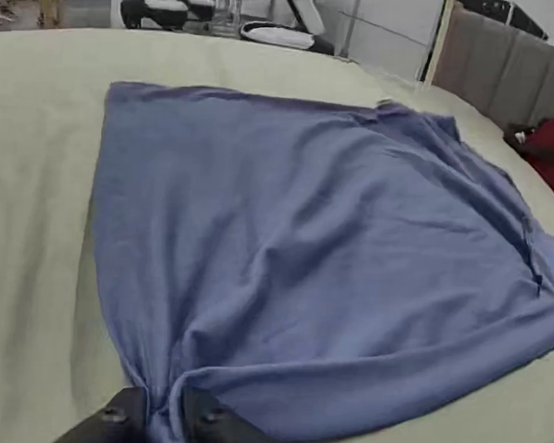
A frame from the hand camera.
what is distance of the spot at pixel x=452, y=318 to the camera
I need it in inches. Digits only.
8.8
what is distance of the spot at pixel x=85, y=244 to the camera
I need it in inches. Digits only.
7.7
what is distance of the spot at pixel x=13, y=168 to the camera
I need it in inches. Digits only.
9.2
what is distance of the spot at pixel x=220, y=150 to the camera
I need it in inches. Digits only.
13.2
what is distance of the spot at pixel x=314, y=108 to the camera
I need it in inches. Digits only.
20.1
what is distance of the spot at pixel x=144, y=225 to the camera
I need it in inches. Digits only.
8.7
